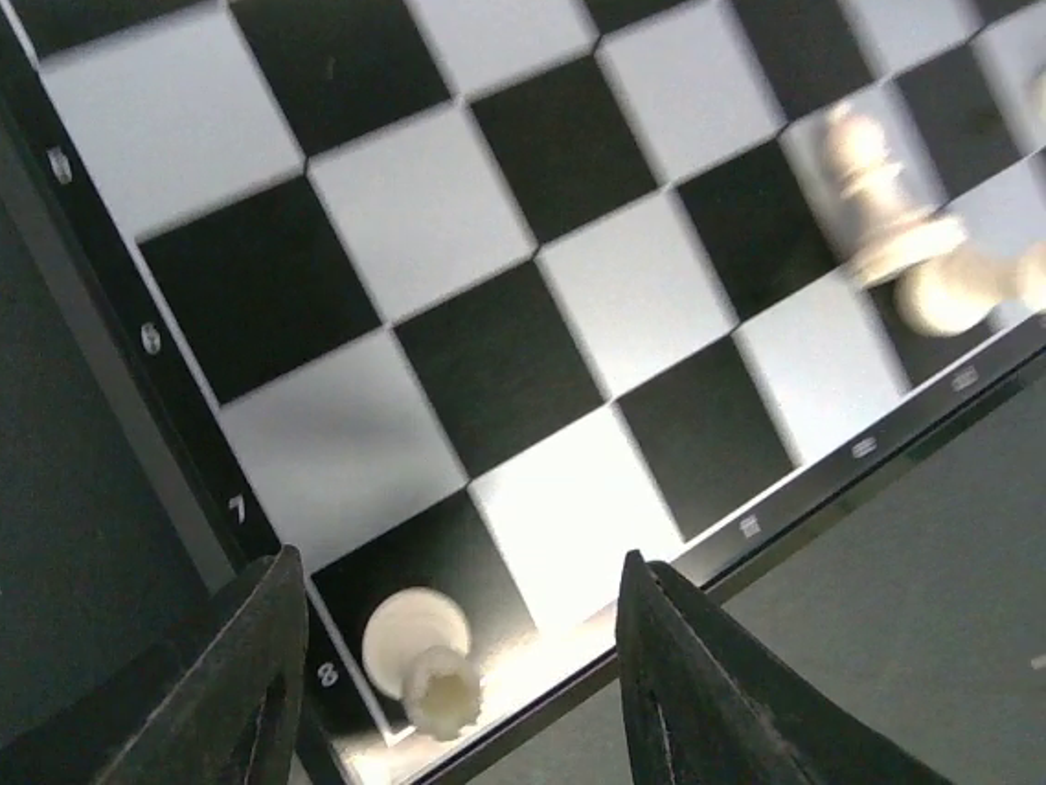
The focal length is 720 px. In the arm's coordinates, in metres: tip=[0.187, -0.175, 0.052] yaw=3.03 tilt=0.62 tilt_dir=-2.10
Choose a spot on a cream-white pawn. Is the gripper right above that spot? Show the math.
Cream-white pawn: pixel (418, 627)
Spot straight below the gripper: (416, 557)
Offset right in the picture ≈ -0.001 m
Offset up in the picture ≈ -0.009 m
Picture right, in the arm's axes = (cos(yaw), sin(yaw)) = (cos(3.03), sin(3.03)) = (-0.994, 0.111)
Picture up, in the arm's axes = (-sin(yaw), cos(yaw)) = (-0.111, -0.994)
Move = offset right · picture right + offset up · picture up = -0.001 · (-0.994, 0.111) + (-0.009) · (-0.111, -0.994) = (0.002, 0.009) m
New position = tip + move = (0.187, -0.175) + (0.002, 0.009) = (0.189, -0.166) m
Distance to move = √(0.002² + 0.009²) = 0.009 m
Lined up (within 0.02 m)? 0.009 < 0.02, so yes
